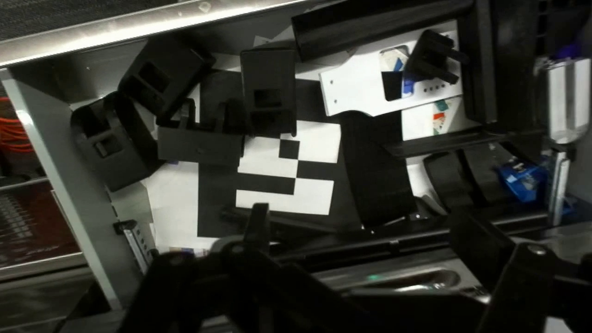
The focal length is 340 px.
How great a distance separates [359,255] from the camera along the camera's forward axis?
35.9cm

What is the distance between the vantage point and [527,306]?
0.268 feet

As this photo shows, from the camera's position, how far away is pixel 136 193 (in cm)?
36.8

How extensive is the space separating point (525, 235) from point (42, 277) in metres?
0.53

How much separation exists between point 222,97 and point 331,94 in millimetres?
107

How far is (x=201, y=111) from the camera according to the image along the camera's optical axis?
0.34 meters

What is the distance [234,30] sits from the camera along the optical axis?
0.32 m

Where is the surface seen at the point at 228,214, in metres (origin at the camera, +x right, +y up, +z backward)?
(-0.076, -0.050, -0.373)

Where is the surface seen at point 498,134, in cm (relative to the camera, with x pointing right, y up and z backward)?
(19.1, 3.2, -32.3)

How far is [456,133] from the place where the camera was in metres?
0.35

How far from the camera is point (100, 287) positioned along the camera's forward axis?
362 mm

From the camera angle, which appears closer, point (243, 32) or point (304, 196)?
point (243, 32)

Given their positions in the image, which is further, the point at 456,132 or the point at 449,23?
the point at 456,132

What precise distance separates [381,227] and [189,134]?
22.7 cm

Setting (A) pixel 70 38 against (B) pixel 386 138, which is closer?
(A) pixel 70 38

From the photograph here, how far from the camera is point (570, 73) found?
0.30 m

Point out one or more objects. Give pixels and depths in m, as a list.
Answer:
- black-and-white sheet (310, 196): 0.369 m

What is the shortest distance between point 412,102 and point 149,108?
25.1 cm
